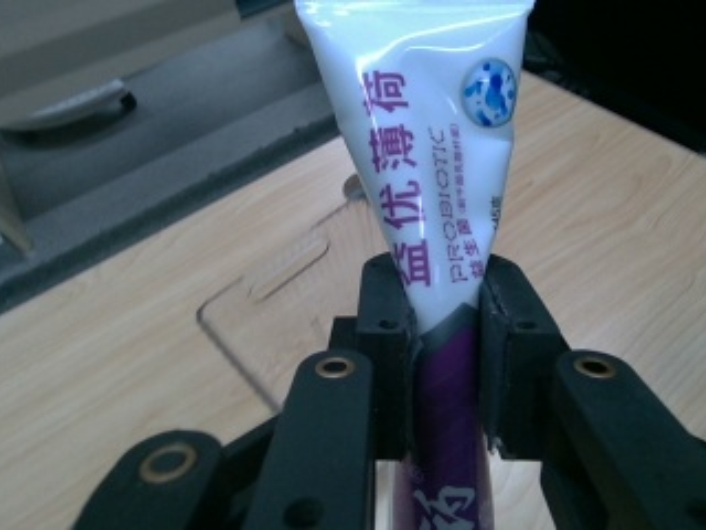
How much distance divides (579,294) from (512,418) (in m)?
0.30

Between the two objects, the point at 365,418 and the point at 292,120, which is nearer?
the point at 365,418

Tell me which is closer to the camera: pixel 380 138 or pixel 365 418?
pixel 365 418

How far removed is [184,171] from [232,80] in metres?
0.52

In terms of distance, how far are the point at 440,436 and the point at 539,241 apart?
0.32 meters

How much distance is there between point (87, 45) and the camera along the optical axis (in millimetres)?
1189

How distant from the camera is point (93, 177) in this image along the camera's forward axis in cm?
156.8

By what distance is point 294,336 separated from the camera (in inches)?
11.49

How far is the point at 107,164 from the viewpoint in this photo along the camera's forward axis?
1.60 metres

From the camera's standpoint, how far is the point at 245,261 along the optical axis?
1.357 ft

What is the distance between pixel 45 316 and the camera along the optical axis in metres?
0.41

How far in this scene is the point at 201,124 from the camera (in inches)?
66.17

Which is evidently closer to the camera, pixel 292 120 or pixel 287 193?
pixel 287 193

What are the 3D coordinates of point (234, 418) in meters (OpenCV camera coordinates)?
(-0.078, 0.103, 0.327)

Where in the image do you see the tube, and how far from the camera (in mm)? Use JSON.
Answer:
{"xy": [429, 166], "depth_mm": 84}

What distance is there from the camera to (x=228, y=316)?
9.82 inches

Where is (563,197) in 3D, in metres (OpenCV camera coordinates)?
(0.184, -0.059, 0.403)

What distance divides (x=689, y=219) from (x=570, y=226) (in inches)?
3.76
